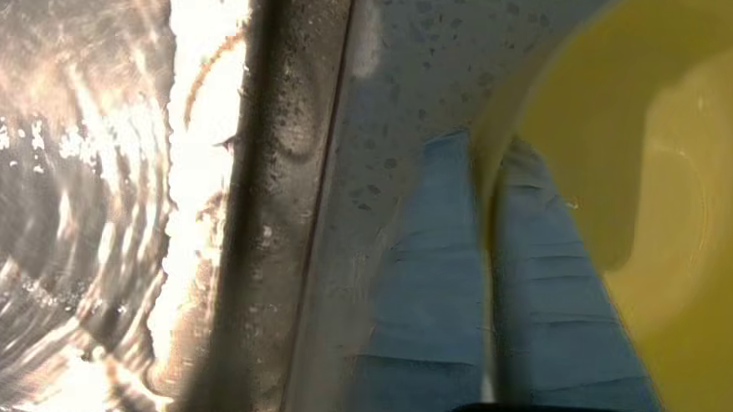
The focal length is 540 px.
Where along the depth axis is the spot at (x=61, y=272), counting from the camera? 35.5 centimetres
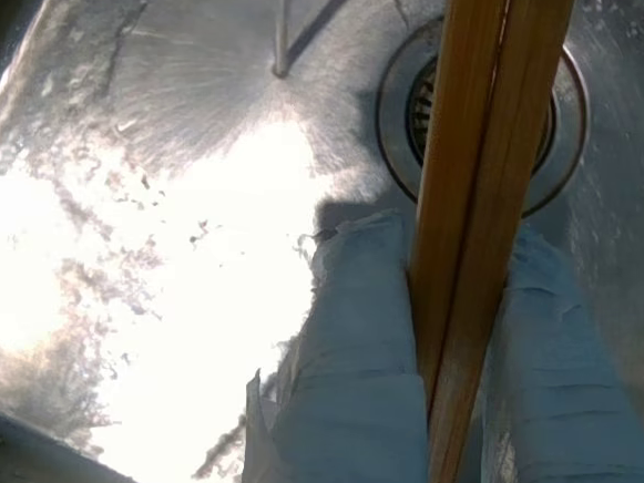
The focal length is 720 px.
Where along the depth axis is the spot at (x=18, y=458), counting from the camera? 37.0 centimetres
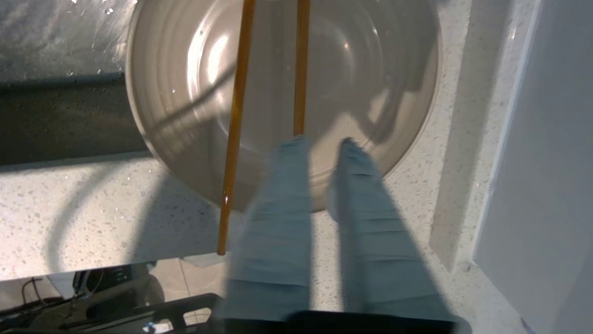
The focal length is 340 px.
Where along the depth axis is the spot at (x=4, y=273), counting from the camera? 28.6 centimetres
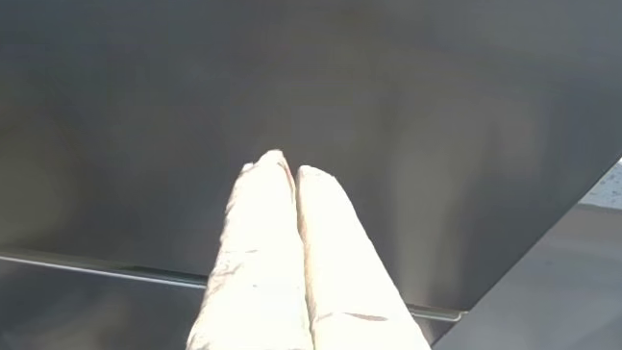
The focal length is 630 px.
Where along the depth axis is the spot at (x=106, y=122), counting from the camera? 29.1 centimetres
